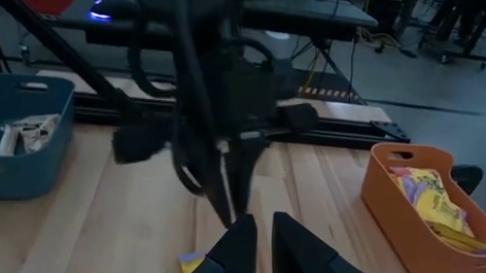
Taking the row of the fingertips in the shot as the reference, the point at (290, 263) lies below it.
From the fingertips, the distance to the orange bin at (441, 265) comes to 37 centimeters.
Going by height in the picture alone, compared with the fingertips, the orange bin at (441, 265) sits lower.
